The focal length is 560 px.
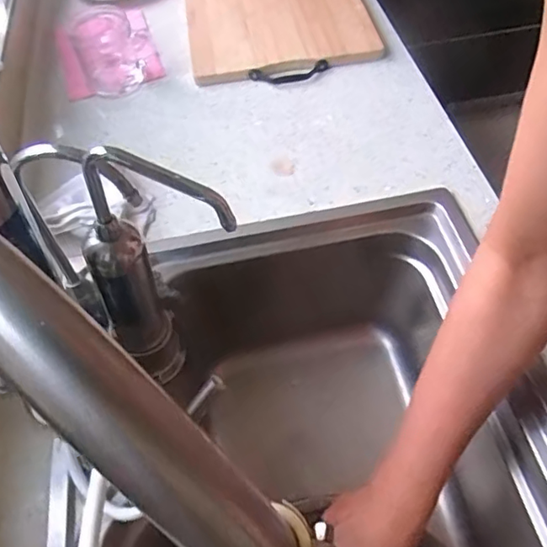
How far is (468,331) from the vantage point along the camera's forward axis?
435 millimetres

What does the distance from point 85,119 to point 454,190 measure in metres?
0.493

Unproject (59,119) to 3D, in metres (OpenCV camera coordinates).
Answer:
(-0.302, -0.218, 0.765)

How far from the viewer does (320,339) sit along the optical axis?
748 mm

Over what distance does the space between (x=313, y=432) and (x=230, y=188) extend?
0.327m

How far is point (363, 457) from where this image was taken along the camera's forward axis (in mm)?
721

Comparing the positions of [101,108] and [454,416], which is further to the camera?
[101,108]

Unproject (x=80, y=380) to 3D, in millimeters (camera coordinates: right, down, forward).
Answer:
(-47, 26, 137)

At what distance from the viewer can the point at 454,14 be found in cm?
168.0

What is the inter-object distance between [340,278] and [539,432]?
261 millimetres

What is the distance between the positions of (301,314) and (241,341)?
3.32 inches

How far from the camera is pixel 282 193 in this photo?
65.5 cm

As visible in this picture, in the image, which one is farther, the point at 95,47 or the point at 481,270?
the point at 95,47

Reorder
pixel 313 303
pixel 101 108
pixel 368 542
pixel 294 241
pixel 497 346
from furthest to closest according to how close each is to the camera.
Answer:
1. pixel 101 108
2. pixel 313 303
3. pixel 294 241
4. pixel 368 542
5. pixel 497 346

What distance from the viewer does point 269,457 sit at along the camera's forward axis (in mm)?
719

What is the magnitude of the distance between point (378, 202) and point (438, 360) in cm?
23.0

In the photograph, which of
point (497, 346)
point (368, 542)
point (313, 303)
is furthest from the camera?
point (313, 303)

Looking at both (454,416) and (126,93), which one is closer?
(454,416)

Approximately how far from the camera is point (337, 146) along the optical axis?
0.697 m

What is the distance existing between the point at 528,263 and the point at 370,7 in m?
0.595

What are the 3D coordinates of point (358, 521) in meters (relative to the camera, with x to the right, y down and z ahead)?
(0.071, 0.207, 0.490)

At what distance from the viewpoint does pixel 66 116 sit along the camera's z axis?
0.763 m

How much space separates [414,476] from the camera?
18.29 inches
